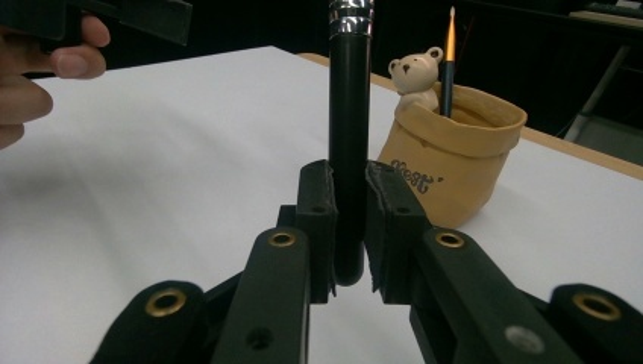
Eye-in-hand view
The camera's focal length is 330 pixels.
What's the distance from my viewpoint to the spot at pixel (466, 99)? The spot at pixel (466, 99) sits about 9.3 inches away.
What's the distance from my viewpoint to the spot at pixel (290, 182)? The spot at pixel (290, 182) sits about 10.2 inches away.
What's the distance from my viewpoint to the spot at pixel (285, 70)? The spot at pixel (285, 70) sits about 19.2 inches away.
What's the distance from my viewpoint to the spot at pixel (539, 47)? The spot at pixel (539, 47) sits about 54.2 inches away.
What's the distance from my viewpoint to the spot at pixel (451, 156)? The spot at pixel (451, 156) sits about 7.6 inches away.
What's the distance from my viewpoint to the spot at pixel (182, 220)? The spot at pixel (182, 220) sits about 8.4 inches away.
